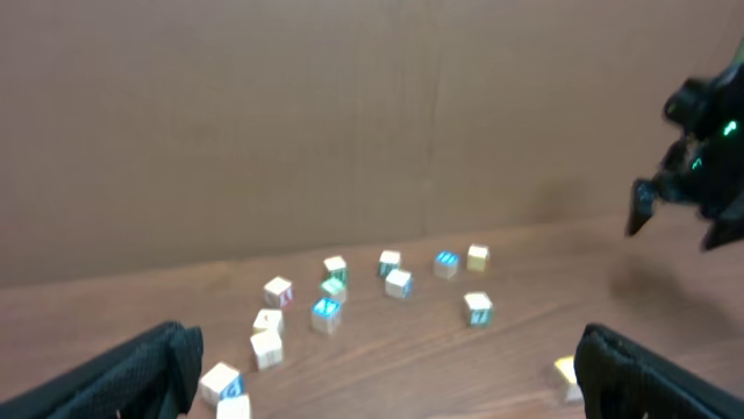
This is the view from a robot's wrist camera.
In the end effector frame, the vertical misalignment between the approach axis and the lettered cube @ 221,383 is 11 inches down.
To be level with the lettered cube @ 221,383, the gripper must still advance 8 inches.
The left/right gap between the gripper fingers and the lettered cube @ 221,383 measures 6 inches left.
